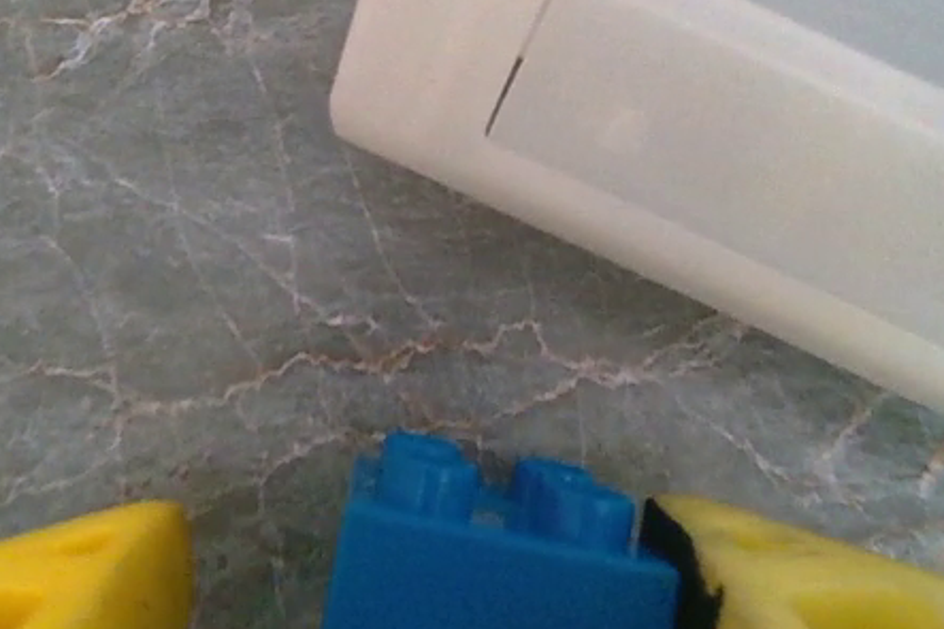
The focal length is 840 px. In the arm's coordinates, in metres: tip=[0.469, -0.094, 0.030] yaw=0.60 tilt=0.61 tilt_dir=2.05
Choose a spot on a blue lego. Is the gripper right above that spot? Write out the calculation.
Blue lego: pixel (480, 617)
Going straight down, the gripper lands at: (405, 542)
Gap right in the image ≈ 0.006 m
Gap up in the image ≈ -0.003 m
Image right, in the arm's axes = (cos(yaw), sin(yaw)) = (cos(0.60), sin(0.60)) = (0.825, 0.565)
Image up, in the arm's axes = (-sin(yaw), cos(yaw)) = (-0.565, 0.825)
Move = gap right × image right + gap up × image up = 0.006 × (0.825, 0.565) + (-0.003) × (-0.565, 0.825) = (0.007, 0.001) m
Target = tip + move = (0.469, -0.094) + (0.007, 0.001) = (0.476, -0.093) m
Distance to move = √(0.007² + 0.001²) = 0.007 m
Lined up (within 0.02 m)? 0.007 < 0.02, so yes
